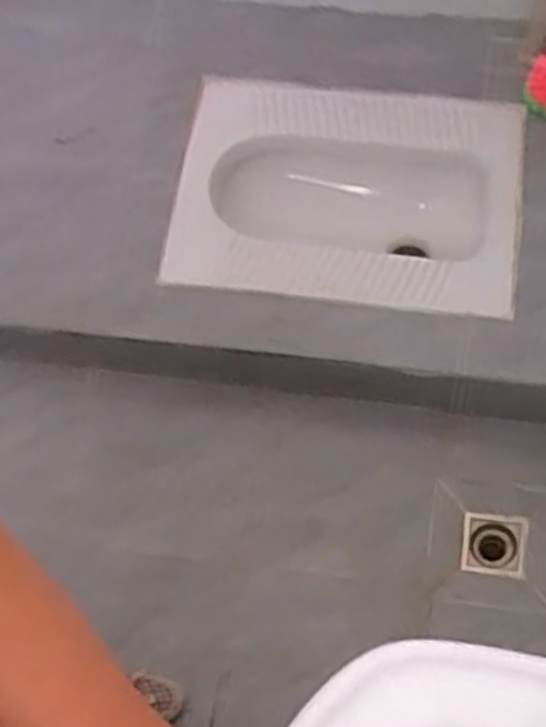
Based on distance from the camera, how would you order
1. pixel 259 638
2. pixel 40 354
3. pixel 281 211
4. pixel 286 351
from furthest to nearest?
pixel 281 211
pixel 40 354
pixel 286 351
pixel 259 638

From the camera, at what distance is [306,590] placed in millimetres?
1306

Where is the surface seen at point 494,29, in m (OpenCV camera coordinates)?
(0.430, -0.613, 1.749)

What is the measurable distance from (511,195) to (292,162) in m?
0.421

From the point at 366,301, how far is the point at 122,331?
408mm

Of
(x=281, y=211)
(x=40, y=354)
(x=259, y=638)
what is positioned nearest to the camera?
(x=259, y=638)

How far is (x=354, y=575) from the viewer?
1.319 meters

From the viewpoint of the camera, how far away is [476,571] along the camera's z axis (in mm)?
1290

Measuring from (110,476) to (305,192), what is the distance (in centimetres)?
65.3

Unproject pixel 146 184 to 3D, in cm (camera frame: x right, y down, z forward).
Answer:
(-22.0, -30.5, 168.0)

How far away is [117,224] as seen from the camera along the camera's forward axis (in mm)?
1650

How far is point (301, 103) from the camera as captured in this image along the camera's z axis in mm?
1712

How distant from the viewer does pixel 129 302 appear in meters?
1.518

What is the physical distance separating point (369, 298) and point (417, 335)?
0.101m

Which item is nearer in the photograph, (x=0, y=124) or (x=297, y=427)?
(x=297, y=427)

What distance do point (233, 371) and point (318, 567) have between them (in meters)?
0.357

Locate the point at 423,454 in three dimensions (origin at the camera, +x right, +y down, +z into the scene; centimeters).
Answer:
(25.3, 15.3, 140.4)

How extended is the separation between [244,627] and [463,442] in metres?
0.471

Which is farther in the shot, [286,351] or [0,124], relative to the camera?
[0,124]

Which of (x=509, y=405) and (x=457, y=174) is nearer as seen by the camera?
(x=509, y=405)

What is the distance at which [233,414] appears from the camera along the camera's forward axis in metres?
1.480

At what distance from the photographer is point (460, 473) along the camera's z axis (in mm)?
1376

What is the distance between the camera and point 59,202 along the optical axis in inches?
67.14
